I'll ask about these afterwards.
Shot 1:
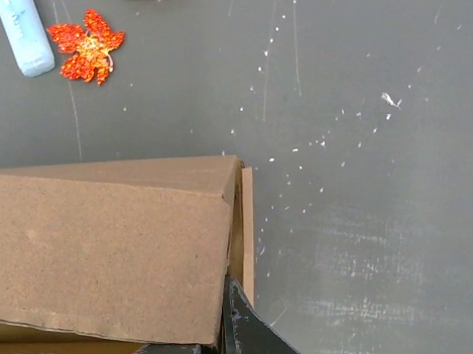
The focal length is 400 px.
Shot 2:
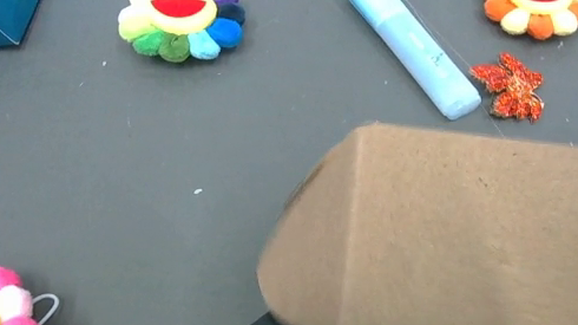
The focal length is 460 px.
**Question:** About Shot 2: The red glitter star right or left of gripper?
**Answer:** Right.

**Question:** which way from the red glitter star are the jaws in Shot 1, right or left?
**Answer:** Right.

